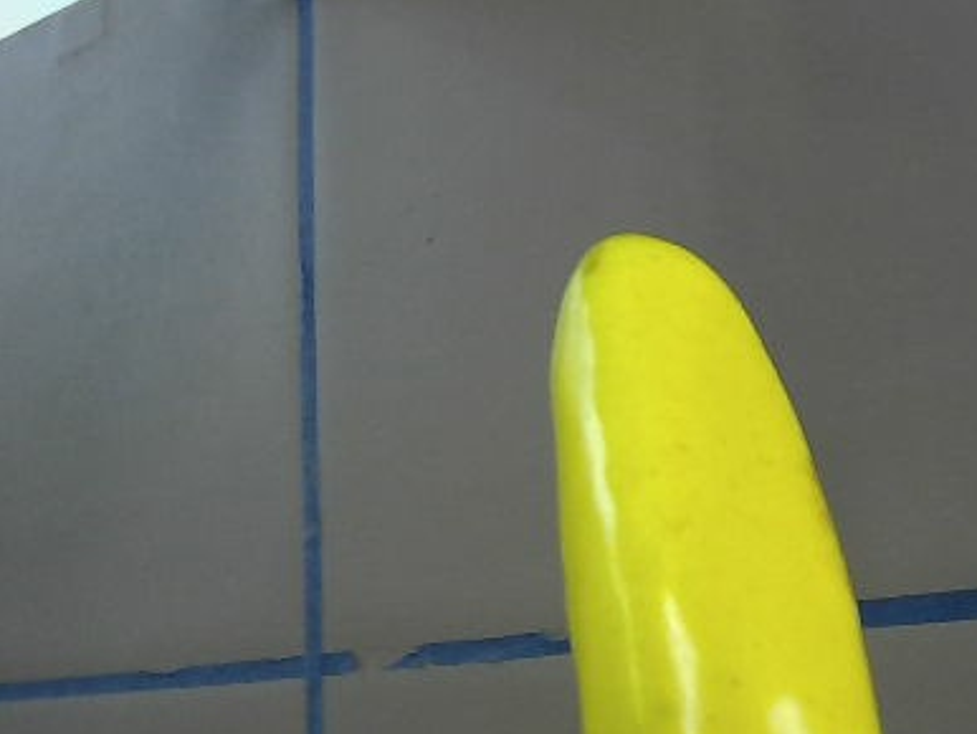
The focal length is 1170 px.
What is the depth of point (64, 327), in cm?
64.8
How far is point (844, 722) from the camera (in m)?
0.136
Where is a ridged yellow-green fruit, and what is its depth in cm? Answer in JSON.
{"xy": [732, 732], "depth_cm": 13.1}
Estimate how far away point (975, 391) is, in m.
0.402
